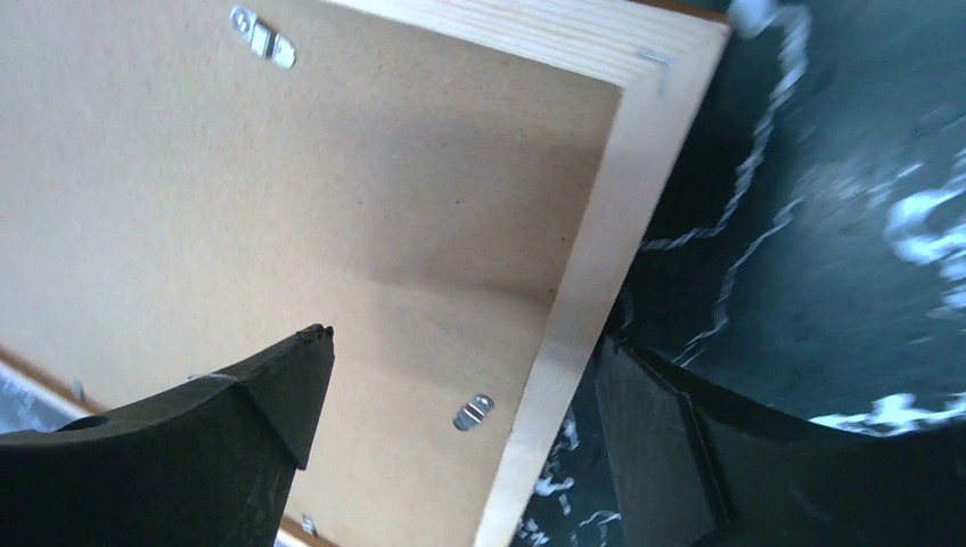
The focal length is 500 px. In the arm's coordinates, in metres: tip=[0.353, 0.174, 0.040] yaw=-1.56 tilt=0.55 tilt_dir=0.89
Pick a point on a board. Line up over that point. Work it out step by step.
Board: pixel (396, 193)
Spot straight below the gripper: (486, 302)
Gap right in the image ≈ -0.032 m
Gap up in the image ≈ 0.034 m
Image right, in the arm's axes = (cos(yaw), sin(yaw)) = (cos(-1.56), sin(-1.56)) = (0.011, -1.000)
Image up, in the arm's axes = (-sin(yaw), cos(yaw)) = (1.000, 0.011)
Move = gap right × image right + gap up × image up = -0.032 × (0.011, -1.000) + 0.034 × (1.000, 0.011) = (0.034, 0.032) m
Goal = tip + move = (0.353, 0.174) + (0.034, 0.032) = (0.387, 0.206) m
Length of the move = √(0.034² + 0.032²) = 0.047 m
Lined up before the move (within 0.02 m)? 0.047 ≥ 0.02, so no
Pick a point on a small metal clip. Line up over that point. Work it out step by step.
Small metal clip: pixel (270, 45)
Spot straight below the gripper: (486, 302)
Gap right in the image ≈ -0.071 m
Gap up in the image ≈ 0.076 m
Image right, in the arm's axes = (cos(yaw), sin(yaw)) = (cos(-1.56), sin(-1.56)) = (0.011, -1.000)
Image up, in the arm's axes = (-sin(yaw), cos(yaw)) = (1.000, 0.011)
Move = gap right × image right + gap up × image up = -0.071 × (0.011, -1.000) + 0.076 × (1.000, 0.011) = (0.075, 0.072) m
Goal = tip + move = (0.353, 0.174) + (0.075, 0.072) = (0.428, 0.246) m
Length of the move = √(0.075² + 0.072²) = 0.104 m
Lined up before the move (within 0.02 m)? 0.104 ≥ 0.02, so no
